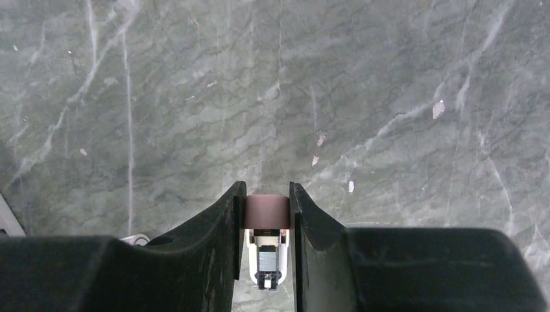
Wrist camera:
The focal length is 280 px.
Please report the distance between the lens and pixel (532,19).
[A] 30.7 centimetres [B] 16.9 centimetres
B
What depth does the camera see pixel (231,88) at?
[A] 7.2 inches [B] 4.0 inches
A
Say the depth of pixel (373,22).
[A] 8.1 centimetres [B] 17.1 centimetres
B
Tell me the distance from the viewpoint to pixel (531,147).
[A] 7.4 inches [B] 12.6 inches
A
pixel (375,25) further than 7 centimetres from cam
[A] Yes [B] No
A
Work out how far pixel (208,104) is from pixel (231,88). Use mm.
19 millimetres
